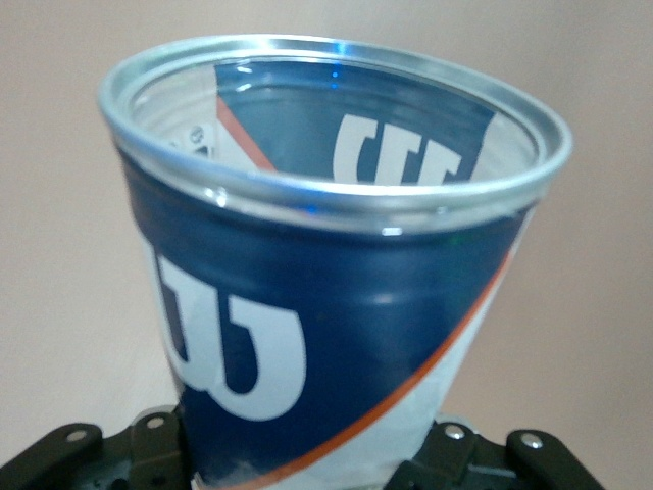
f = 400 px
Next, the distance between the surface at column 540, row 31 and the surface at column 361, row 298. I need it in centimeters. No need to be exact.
approximately 34 centimeters

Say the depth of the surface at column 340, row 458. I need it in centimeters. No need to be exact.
approximately 9 centimeters

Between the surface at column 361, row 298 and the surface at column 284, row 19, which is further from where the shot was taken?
the surface at column 284, row 19

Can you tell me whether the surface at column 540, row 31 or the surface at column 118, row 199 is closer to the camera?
the surface at column 118, row 199

